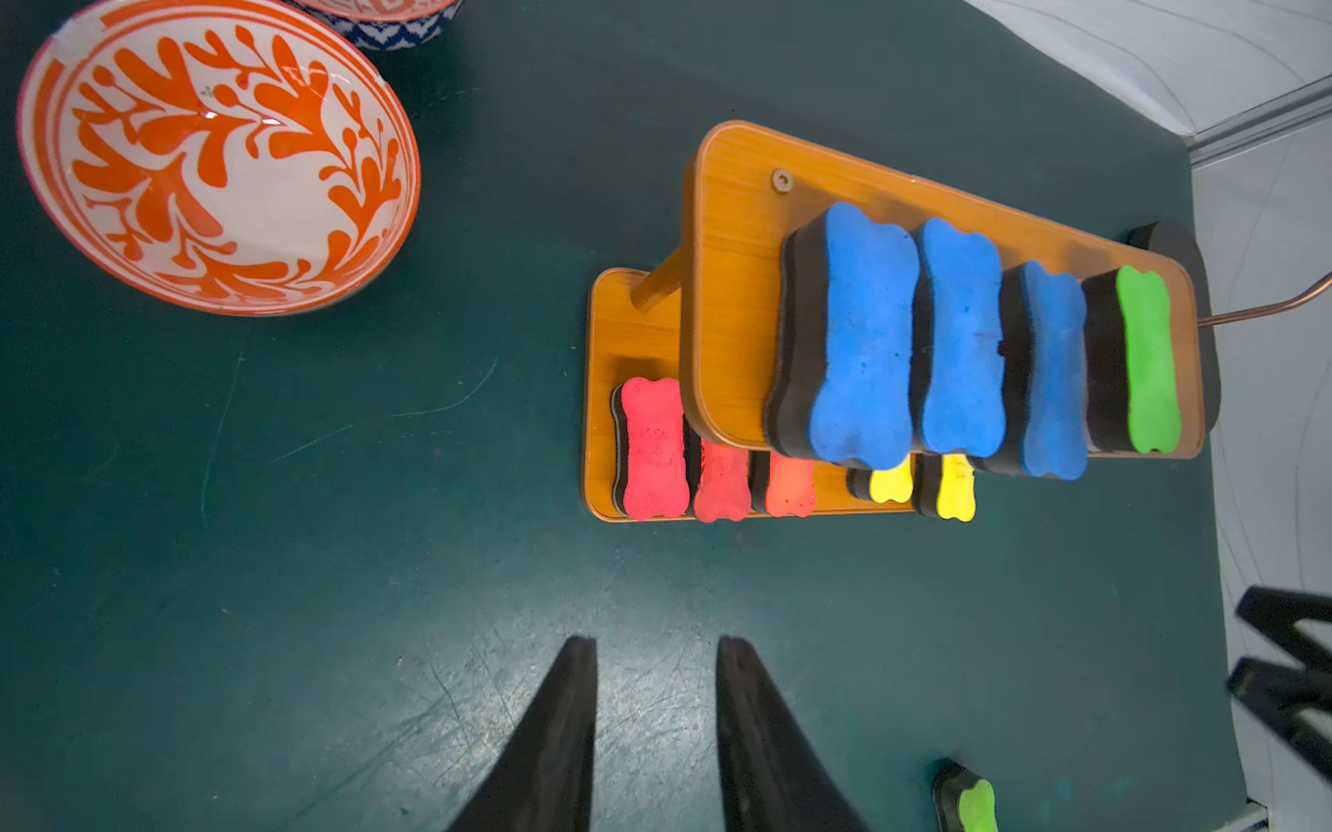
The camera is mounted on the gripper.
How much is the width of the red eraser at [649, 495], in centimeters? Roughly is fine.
Close to 4 centimeters.
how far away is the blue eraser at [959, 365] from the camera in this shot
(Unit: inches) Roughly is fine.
6 inches from the camera.
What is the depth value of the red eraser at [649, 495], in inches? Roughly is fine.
Roughly 10 inches.
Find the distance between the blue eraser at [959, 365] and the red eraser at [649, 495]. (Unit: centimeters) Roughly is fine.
approx 15 centimeters
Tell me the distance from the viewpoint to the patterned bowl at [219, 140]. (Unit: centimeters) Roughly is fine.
That's 19 centimeters.
